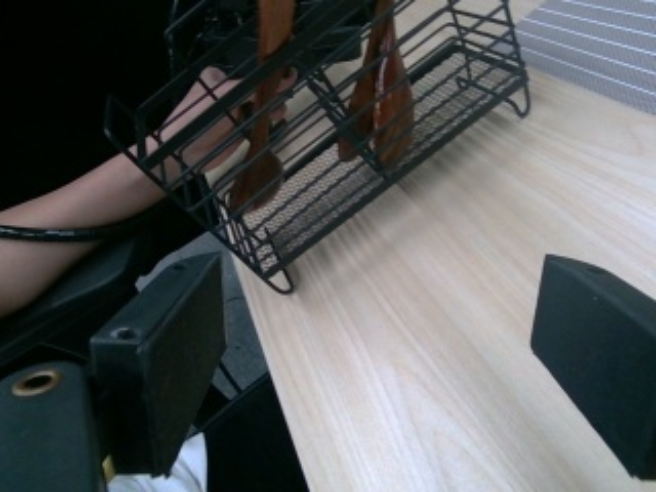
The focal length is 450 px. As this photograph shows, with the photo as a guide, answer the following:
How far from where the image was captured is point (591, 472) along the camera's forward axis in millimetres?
163

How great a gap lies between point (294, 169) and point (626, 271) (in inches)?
8.37

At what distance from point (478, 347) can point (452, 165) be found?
0.427 feet

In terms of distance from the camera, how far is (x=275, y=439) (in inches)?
15.25

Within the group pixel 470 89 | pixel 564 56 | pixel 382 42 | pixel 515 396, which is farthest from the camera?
pixel 470 89

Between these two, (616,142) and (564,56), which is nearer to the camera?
(616,142)

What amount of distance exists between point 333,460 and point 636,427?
175 millimetres

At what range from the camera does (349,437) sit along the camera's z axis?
22.1 centimetres

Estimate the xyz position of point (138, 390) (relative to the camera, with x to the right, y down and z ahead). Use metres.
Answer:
(-0.028, 0.021, 0.065)

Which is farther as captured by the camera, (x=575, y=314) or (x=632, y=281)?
(x=632, y=281)

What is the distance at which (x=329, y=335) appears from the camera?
10.42 inches

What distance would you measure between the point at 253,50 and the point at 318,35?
0.160 m

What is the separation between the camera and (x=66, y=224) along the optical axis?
382 millimetres

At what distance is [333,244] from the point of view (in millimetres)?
308

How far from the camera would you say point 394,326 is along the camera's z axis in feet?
0.801

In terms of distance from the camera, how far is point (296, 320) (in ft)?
0.935

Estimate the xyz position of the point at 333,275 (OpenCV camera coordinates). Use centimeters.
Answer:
(0.3, 1.9, 29.1)

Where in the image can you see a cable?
(46, 234)
